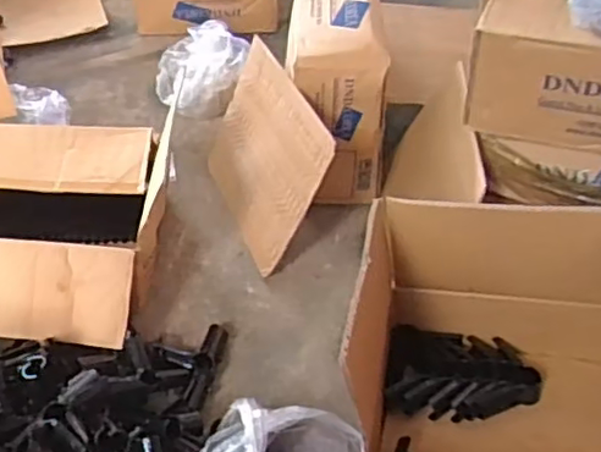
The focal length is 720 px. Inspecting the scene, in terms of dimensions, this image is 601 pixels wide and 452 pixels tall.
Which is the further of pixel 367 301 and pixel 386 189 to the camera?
pixel 386 189

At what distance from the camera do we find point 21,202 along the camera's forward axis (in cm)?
112.4

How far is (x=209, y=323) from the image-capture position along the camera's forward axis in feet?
3.449

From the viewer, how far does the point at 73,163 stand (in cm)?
111.2

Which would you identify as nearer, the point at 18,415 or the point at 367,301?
the point at 367,301

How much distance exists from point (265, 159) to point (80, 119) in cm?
49.0

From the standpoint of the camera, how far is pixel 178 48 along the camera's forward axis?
4.888ft

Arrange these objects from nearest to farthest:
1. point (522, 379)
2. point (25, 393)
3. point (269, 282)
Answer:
1. point (25, 393)
2. point (522, 379)
3. point (269, 282)

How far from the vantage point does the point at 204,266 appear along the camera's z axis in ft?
3.740

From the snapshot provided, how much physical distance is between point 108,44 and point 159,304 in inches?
32.52

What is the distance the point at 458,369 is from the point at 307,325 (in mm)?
231

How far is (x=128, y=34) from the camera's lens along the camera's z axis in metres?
1.665

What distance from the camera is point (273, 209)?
1.125 m

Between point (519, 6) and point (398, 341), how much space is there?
1.480ft

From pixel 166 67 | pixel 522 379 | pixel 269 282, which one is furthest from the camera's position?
pixel 166 67

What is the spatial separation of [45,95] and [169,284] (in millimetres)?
462

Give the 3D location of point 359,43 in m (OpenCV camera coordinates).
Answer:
(0.088, -0.278, 1.098)

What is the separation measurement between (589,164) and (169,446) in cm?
61.5

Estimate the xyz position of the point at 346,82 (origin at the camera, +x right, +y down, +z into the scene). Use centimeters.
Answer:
(6.6, -21.5, 108.0)

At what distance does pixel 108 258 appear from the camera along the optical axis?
957mm

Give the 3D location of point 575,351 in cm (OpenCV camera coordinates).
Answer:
(31.1, 14.2, 88.6)

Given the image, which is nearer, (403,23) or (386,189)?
(386,189)

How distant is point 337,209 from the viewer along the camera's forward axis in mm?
1231
